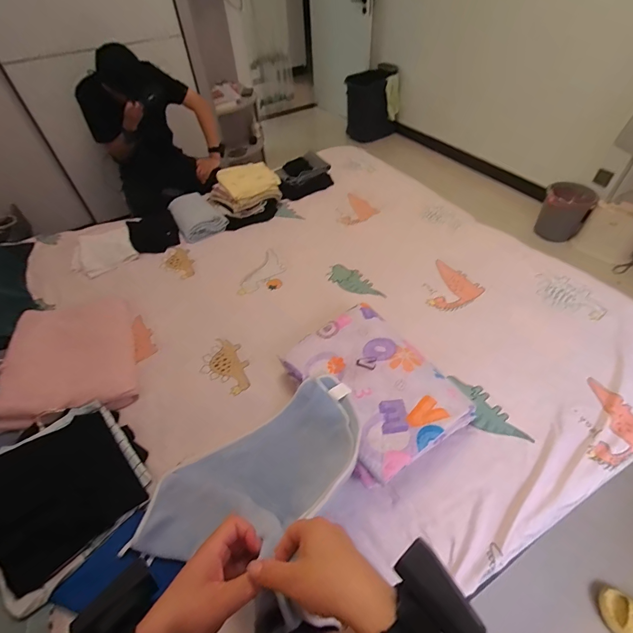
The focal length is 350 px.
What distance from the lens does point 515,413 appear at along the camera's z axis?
941 mm

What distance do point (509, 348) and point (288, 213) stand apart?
109.5cm

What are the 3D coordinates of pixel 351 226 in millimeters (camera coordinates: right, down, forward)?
(158, -403, 1557)

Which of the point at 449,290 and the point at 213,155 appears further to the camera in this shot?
the point at 213,155

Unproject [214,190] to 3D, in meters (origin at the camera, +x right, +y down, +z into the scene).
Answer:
(-0.461, -0.566, 1.569)

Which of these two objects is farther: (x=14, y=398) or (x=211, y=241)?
(x=211, y=241)

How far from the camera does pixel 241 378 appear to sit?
1.08 meters

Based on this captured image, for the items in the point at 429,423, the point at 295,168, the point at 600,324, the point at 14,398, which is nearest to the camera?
the point at 429,423

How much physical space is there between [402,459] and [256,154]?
224.6cm

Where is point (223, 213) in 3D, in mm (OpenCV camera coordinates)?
(-407, -449, 1520)

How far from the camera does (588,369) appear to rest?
1017 millimetres

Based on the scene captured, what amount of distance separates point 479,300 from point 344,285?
1.570 ft

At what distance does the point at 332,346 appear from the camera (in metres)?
1.00

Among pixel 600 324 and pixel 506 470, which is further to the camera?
pixel 600 324

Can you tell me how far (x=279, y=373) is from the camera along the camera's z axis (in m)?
1.07

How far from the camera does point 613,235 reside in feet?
6.78

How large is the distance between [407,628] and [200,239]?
1492 millimetres

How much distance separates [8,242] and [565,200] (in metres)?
3.07

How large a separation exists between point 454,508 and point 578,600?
0.69 metres

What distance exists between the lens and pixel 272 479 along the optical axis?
33.59 inches

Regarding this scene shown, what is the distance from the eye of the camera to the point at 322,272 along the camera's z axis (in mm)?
1345

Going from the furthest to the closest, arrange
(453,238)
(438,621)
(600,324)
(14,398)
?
(453,238) → (600,324) → (14,398) → (438,621)

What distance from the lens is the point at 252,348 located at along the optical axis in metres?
1.14
